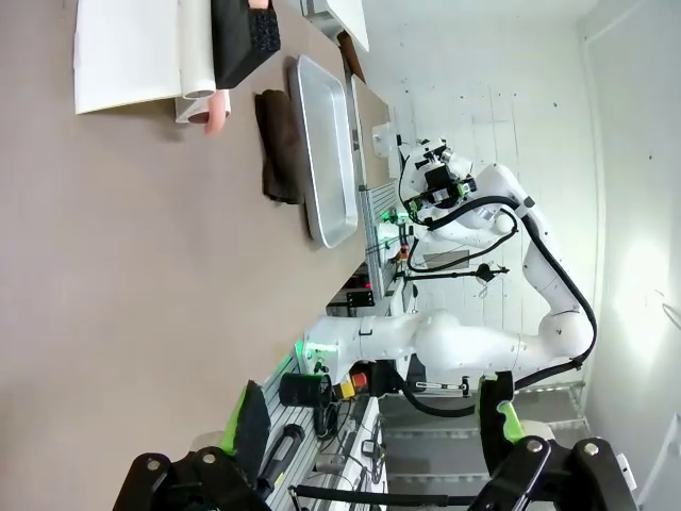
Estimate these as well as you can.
The brown cloth @ column 284, row 167 width?
A: 5.4 centimeters B: 9.6 centimeters
A: 5.4 centimeters
Length of the brown cloth @ column 284, row 167 (longest side)?
A: 26.4 centimeters B: 16.6 centimeters C: 42.0 centimeters
B: 16.6 centimeters
Out of the brown cloth @ column 284, row 167 and the tray, which is closer in?
A: the tray B: the brown cloth
B: the brown cloth
Based on this photo, what's the distance between the tray @ column 317, row 93 and the brown cloth @ column 284, row 167?
A: 19.2 centimeters B: 31.4 centimeters C: 51.2 centimeters D: 11.8 centimeters
B: 31.4 centimeters
